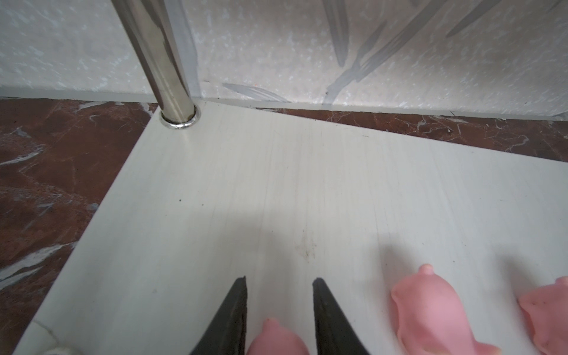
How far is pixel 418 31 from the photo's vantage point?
25.1 cm

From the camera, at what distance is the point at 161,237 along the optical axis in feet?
0.388

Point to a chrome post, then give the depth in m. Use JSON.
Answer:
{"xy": [163, 61], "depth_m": 0.123}

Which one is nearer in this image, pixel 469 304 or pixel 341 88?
pixel 469 304

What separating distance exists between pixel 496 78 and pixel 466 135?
107 mm

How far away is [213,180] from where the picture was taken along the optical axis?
5.54 inches

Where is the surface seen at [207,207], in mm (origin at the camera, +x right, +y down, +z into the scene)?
(-49, 19, 131)

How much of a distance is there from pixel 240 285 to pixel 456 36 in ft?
1.210

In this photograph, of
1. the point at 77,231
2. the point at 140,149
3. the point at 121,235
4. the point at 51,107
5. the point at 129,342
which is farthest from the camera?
the point at 51,107

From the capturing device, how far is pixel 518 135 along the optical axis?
1.032 feet

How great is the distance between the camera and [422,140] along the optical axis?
18.7 cm

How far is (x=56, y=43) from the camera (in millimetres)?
229

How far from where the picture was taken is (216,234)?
0.123 meters

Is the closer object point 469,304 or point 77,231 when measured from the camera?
point 469,304

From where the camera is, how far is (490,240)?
5.68 inches

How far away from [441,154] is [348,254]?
0.439 ft

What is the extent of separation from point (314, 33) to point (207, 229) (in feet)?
0.800

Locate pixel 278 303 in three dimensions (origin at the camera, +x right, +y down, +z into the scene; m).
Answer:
(-0.003, 0.064, 0.109)
